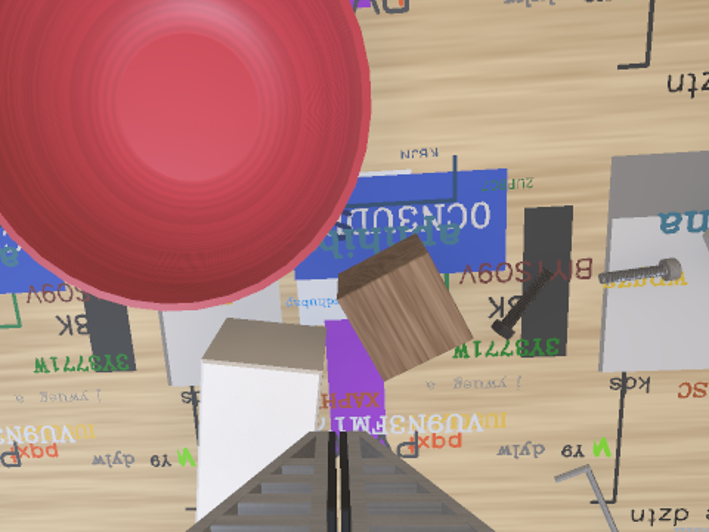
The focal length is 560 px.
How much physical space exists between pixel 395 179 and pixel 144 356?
14.4 centimetres

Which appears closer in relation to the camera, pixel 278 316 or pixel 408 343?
pixel 408 343

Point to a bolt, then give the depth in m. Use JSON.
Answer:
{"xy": [520, 306], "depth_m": 0.252}

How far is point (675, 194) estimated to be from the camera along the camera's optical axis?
247 millimetres

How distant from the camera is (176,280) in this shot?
0.726 ft

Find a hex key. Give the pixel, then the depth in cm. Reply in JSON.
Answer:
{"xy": [596, 488], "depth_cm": 27.9}

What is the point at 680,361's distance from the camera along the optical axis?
26.6 centimetres

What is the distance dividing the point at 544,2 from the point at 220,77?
0.132 m

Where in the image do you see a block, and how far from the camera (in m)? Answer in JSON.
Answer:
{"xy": [254, 401], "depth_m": 0.215}

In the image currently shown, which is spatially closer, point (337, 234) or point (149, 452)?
point (337, 234)

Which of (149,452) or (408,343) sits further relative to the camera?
(149,452)

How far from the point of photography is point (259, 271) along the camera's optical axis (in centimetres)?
21.5

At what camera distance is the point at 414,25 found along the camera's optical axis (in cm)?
22.9

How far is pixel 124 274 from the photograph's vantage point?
0.218 meters

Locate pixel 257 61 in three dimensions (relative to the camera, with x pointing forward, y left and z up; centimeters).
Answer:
(22.7, 3.9, 8.3)

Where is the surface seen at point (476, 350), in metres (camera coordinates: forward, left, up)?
(0.264, -0.055, -0.039)

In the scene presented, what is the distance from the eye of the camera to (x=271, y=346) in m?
0.230

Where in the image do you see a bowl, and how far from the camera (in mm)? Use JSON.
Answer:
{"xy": [161, 136], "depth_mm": 234}

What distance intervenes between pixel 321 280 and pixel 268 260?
43 millimetres

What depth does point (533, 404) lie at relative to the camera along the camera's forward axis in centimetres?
27.1

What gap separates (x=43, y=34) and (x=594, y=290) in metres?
0.251

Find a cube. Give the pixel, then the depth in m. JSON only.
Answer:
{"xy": [401, 308], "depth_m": 0.217}
